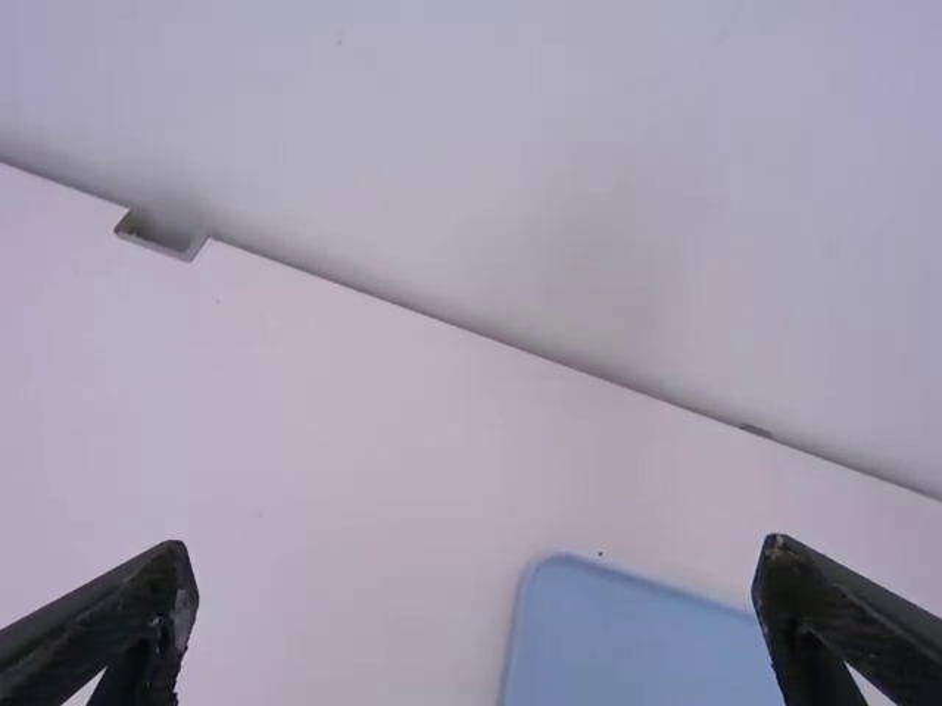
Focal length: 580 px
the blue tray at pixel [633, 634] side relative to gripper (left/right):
right
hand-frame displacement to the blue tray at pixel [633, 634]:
11.4 cm right, 28.5 cm down, 21.4 cm forward
